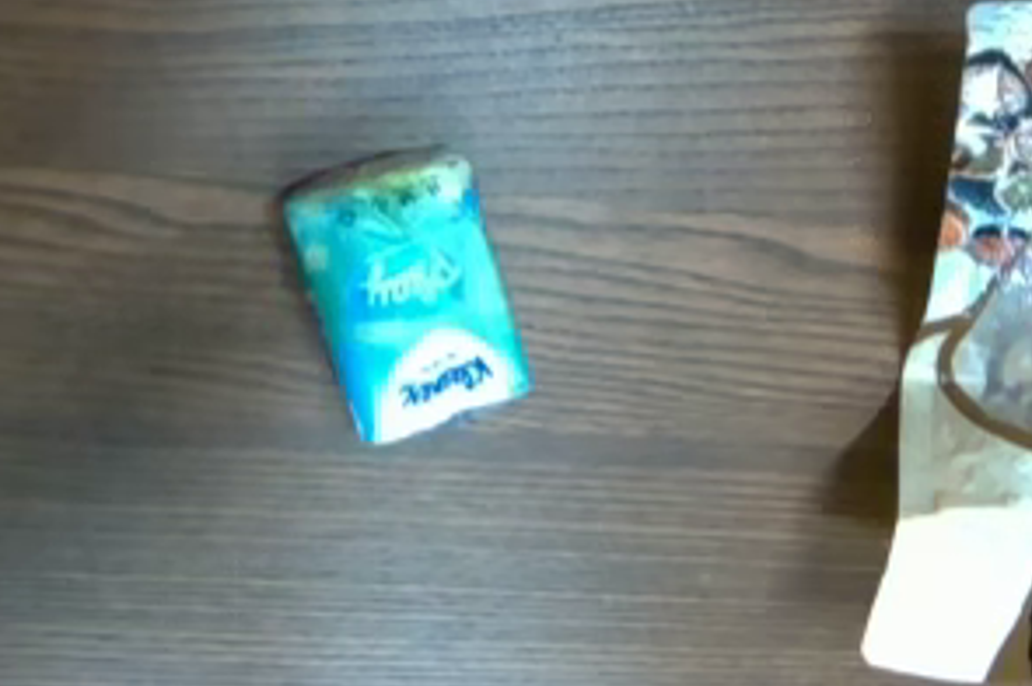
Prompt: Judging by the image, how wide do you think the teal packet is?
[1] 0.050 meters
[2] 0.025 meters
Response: [1]

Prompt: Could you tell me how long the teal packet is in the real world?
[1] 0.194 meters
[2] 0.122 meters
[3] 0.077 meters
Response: [3]

